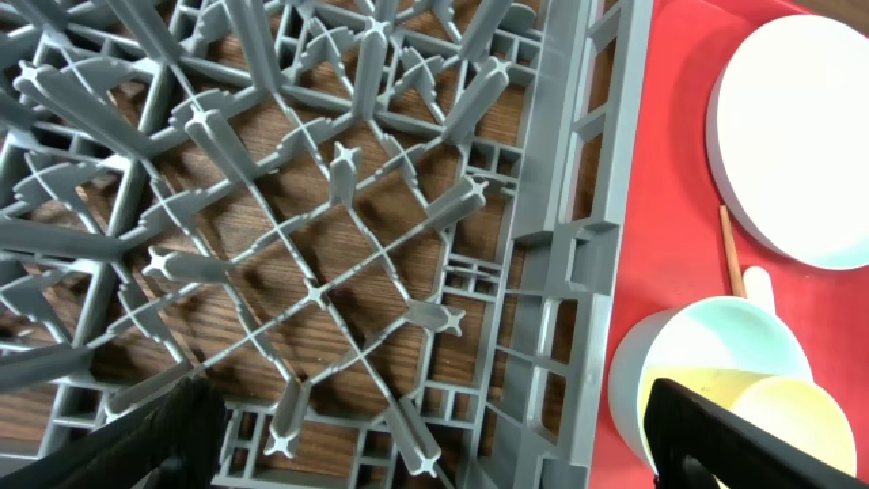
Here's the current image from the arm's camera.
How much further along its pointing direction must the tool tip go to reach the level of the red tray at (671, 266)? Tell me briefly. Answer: 18.9 cm forward.
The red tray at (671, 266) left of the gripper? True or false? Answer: False
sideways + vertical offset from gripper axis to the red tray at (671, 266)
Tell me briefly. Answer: It's 15.9 cm right and 7.0 cm down.
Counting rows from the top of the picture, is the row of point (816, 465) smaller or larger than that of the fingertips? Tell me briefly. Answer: The row number is larger for point (816, 465).
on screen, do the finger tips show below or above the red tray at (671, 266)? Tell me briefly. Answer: In the picture, the finger tips are below the red tray at (671, 266).
